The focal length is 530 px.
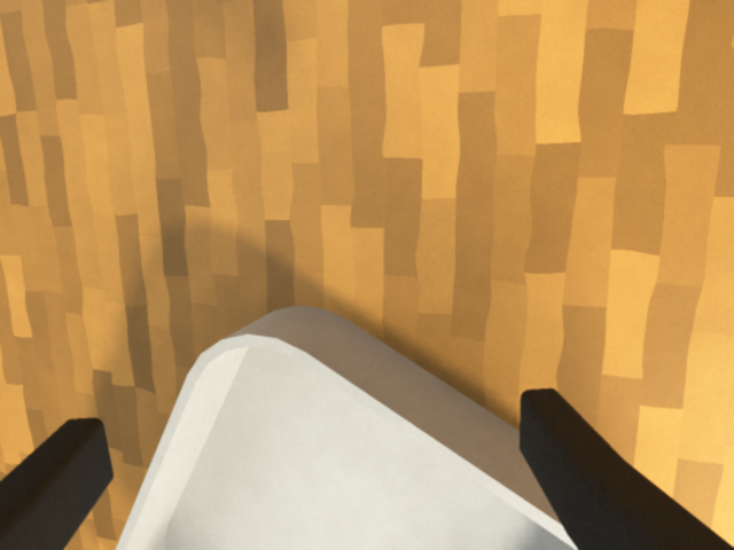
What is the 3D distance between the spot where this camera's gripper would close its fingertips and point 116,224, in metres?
0.18

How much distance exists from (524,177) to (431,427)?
0.09 meters

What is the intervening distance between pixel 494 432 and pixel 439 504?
47 mm

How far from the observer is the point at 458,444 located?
177 mm

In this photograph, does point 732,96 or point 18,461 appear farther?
point 18,461

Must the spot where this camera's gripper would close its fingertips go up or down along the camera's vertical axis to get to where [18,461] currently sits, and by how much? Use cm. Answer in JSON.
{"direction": "down", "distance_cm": 7.6}

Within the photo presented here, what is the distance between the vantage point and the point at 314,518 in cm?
24.2

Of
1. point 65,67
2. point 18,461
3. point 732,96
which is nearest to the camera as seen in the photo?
point 732,96

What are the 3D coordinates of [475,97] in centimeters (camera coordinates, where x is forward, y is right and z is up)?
(18.2, 3.7, 6.0)

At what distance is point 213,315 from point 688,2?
0.683 feet

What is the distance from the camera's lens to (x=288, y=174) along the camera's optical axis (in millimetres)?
213

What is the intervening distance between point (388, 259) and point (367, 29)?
0.08m

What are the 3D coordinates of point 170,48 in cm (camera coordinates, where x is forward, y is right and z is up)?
(21.9, -8.1, 9.3)

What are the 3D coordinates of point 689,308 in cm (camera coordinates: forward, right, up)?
(17.3, 10.5, -1.1)

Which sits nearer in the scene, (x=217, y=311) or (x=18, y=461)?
(x=217, y=311)

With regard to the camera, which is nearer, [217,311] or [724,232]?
[724,232]

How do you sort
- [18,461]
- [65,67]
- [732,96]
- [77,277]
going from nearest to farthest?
1. [732,96]
2. [65,67]
3. [77,277]
4. [18,461]

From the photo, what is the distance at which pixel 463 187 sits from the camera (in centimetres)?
19.0

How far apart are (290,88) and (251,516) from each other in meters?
0.20

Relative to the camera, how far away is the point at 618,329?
182mm

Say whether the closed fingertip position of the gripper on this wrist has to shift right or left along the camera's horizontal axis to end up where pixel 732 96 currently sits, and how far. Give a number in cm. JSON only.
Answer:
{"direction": "right", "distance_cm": 11.8}

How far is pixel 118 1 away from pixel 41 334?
0.563ft

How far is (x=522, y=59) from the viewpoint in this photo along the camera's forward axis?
0.572ft

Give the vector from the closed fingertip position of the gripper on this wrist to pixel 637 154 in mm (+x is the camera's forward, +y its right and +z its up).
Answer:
(59, 96, 71)

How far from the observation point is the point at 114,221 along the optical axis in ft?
0.82

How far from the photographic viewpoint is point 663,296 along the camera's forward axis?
175 millimetres

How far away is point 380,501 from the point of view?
0.748 ft
